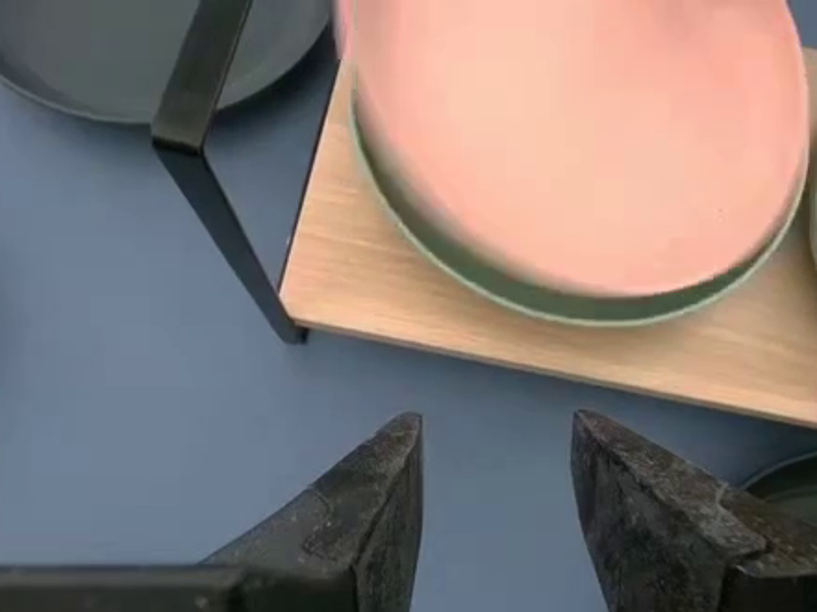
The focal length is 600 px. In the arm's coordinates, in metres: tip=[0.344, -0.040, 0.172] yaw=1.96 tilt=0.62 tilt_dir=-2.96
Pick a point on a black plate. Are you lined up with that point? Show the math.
Black plate: at (82, 52)
Where the gripper would land if lowered straight down: (418, 475)
Error right in the picture: about -0.176 m
Error up in the picture: about 0.207 m
Picture right, in the arm's axes = (cos(yaw), sin(yaw)) = (cos(1.96), sin(1.96)) = (-0.379, 0.925)
Picture up, in the arm's axes = (-sin(yaw), cos(yaw)) = (-0.925, -0.379)
Move = error right * picture right + error up * picture up = -0.176 * (-0.379, 0.925) + 0.207 * (-0.925, -0.379) = (-0.125, -0.241) m
Target = tip + move = (0.344, -0.040) + (-0.125, -0.241) = (0.219, -0.281) m
Distance to move = sqrt((-0.125)^2 + (-0.241)^2) = 0.271 m
Lined up (within 0.02 m)? 0.271 >= 0.02, so no
